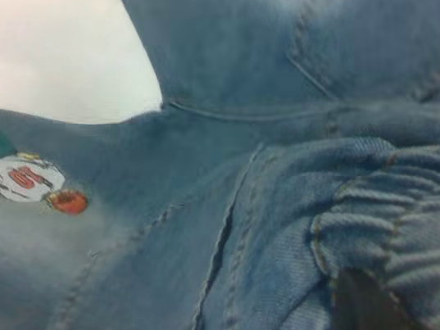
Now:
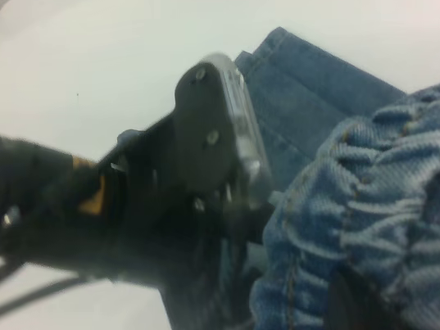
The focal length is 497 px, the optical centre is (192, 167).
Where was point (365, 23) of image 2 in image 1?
out of view
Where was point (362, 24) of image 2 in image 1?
out of view
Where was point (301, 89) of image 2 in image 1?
out of view
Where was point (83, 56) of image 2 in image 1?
out of view
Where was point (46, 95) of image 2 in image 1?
out of view
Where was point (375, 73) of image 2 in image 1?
out of view
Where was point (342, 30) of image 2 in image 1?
out of view
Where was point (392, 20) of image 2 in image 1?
out of view
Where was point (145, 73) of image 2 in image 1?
out of view
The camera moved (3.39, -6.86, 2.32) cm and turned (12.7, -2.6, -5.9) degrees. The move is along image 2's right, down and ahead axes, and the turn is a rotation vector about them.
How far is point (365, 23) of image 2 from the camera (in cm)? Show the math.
Same point in image 1: out of view, so can't triangulate
Depth by eye ≈ 39.5 cm
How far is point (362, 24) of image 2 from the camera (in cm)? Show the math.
Same point in image 1: out of view, so can't triangulate
Depth by eye ≈ 39.5 cm
